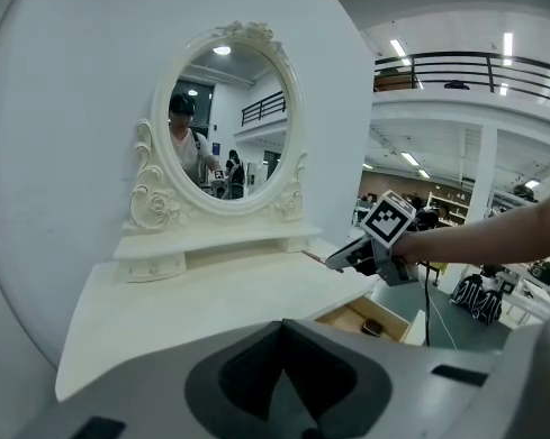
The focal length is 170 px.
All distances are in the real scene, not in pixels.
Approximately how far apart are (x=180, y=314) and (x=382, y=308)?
0.61m

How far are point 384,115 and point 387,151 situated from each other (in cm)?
187.7

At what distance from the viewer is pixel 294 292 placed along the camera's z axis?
0.44m

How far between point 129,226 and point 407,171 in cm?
626.9

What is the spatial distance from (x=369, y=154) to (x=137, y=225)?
208.69 inches

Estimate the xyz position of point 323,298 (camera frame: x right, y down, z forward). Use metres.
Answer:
(0.132, 0.214, 0.423)

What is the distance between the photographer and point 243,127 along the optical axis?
512.0 centimetres

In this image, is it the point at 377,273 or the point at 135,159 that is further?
the point at 135,159

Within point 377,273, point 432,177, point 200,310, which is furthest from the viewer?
point 432,177

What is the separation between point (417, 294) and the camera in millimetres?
1654

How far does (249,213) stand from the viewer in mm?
650

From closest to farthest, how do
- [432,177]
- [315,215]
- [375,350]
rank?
[375,350], [315,215], [432,177]

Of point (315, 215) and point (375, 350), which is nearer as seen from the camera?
point (375, 350)

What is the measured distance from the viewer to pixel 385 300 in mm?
1536

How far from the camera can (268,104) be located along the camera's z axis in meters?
4.44

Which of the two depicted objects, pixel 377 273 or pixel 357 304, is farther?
pixel 357 304

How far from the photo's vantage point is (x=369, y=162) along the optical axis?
4.74 m

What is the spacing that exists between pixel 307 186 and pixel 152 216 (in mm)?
647

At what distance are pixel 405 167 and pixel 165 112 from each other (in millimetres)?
5971

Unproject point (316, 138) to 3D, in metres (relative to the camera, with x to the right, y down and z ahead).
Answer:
(0.193, -0.385, 0.760)

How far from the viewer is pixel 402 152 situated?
366.4 cm

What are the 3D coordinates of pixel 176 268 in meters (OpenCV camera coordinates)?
(-0.279, 0.134, 0.426)

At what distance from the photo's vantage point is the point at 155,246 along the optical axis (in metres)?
0.40
